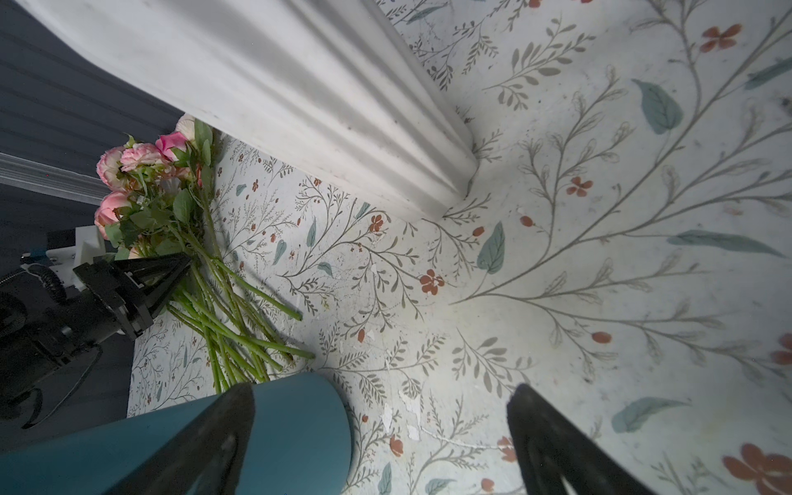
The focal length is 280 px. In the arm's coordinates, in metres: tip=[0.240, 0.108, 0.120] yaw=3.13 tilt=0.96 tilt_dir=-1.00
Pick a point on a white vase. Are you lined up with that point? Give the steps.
White vase: pixel (303, 76)
Going straight down, the gripper lands at: (484, 364)
Error right in the picture ≈ -0.004 m
Error up in the picture ≈ 0.101 m
Picture right, in the arm's axes = (cos(yaw), sin(yaw)) = (cos(3.13), sin(3.13)) = (-1.000, 0.012)
Picture up, in the arm's axes = (-sin(yaw), cos(yaw)) = (-0.012, -1.000)
Move = error right × picture right + error up × picture up = -0.004 × (-1.000, 0.012) + 0.101 × (-0.012, -1.000) = (0.003, -0.101) m
Target = tip + move = (0.240, 0.108) + (0.003, -0.101) = (0.243, 0.007) m
Length of the move = √(0.003² + (-0.101)²) = 0.101 m
Lined up (within 0.02 m)? 0.101 ≥ 0.02, so no
